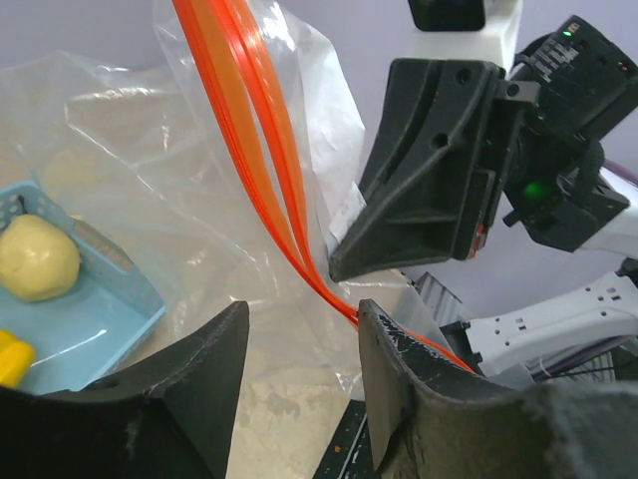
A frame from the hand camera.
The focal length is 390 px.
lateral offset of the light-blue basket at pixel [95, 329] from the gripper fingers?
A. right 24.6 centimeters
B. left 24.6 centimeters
B

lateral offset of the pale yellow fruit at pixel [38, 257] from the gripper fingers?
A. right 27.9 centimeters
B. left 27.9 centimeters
B

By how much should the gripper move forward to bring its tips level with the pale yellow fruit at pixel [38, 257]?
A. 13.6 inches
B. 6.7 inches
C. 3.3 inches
B

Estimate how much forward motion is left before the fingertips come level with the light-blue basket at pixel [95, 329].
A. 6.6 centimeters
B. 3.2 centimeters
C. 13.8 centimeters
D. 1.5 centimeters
C

